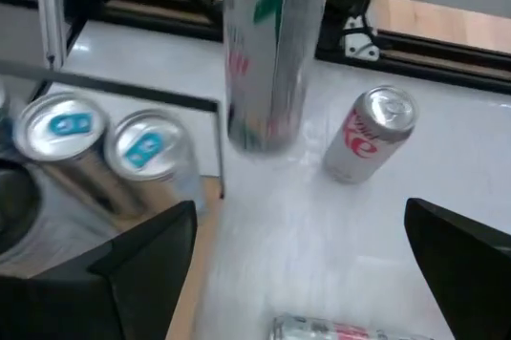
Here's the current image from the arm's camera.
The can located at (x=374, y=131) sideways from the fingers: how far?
Close to 8.7 cm right.

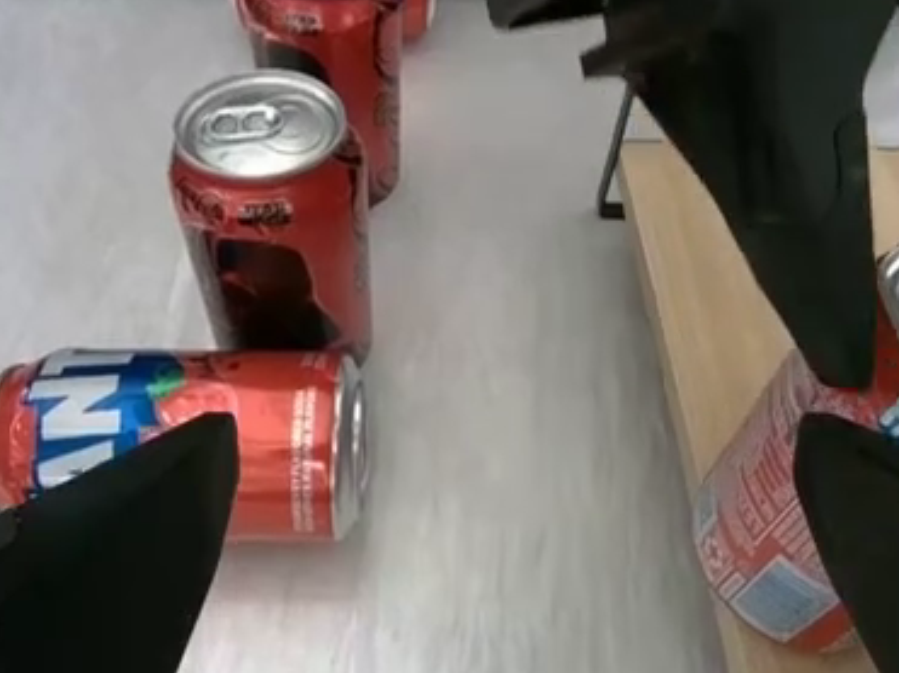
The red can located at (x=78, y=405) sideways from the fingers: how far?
Close to 12.4 cm left.

